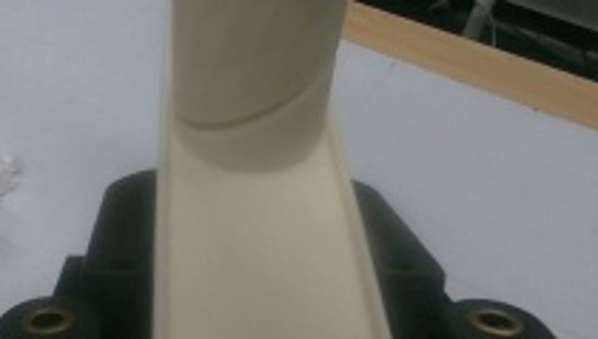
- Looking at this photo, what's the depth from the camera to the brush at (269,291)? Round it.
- About 8 centimeters
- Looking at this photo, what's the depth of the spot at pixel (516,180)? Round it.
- About 32 centimeters
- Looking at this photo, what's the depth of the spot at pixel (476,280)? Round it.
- About 26 centimeters
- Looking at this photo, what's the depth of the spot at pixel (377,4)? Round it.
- About 185 centimeters
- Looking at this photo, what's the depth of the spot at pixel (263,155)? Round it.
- About 9 centimeters
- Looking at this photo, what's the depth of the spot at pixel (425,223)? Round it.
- About 28 centimeters
